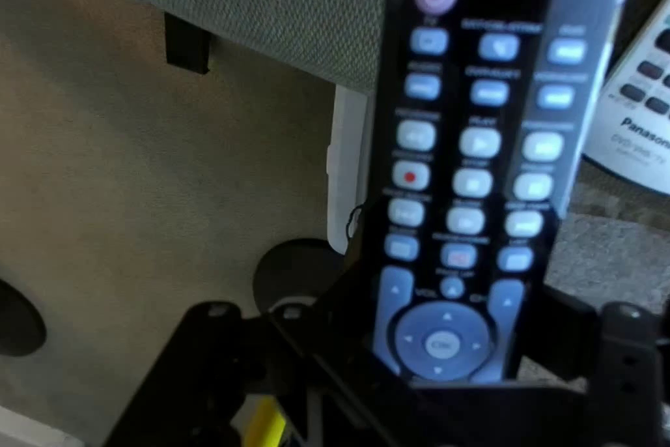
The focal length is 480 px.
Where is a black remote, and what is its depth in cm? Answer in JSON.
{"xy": [497, 43], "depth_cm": 10.0}
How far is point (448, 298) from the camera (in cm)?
12.5
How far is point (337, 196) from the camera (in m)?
0.97
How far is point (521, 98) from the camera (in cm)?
10.4
